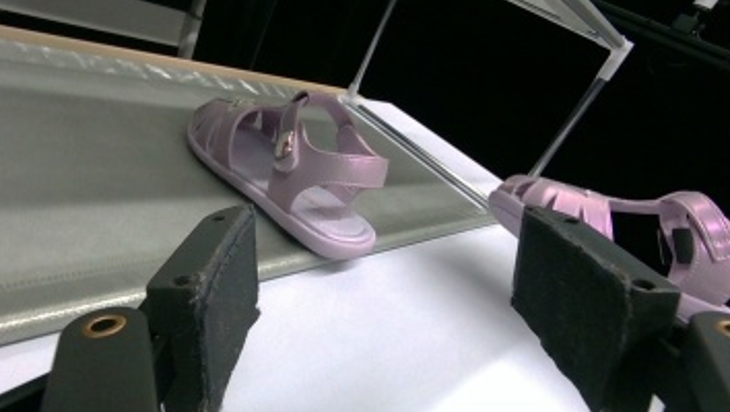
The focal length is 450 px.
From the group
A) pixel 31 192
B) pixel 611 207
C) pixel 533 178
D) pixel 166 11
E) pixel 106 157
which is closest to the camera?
pixel 31 192

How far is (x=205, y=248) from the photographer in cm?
8.0

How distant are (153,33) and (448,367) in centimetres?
197.0

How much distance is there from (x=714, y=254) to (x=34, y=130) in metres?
0.394

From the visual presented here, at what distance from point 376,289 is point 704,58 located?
3.971 ft

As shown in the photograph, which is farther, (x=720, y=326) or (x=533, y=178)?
(x=533, y=178)

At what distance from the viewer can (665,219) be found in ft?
0.916

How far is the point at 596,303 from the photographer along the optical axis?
0.257 feet

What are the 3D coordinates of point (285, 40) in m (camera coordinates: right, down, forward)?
(-0.321, -0.670, 1.785)

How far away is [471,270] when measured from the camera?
348 millimetres

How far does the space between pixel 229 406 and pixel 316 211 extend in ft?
0.419

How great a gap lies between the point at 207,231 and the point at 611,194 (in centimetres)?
134.4

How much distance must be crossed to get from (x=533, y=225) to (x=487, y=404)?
16.5 cm

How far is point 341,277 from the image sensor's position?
0.265 meters

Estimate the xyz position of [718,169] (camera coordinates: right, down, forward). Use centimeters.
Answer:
(84.1, -8.6, 109.0)

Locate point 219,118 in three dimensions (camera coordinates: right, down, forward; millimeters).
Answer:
(-99, -60, 300)

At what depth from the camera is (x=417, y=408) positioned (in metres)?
0.205

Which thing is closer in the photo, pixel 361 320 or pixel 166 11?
pixel 361 320

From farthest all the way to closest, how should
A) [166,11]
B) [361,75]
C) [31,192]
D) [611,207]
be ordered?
[166,11], [361,75], [611,207], [31,192]

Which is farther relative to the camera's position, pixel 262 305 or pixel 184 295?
pixel 262 305

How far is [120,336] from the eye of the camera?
6.2 centimetres

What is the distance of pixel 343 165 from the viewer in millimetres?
241

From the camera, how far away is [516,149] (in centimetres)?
134.1
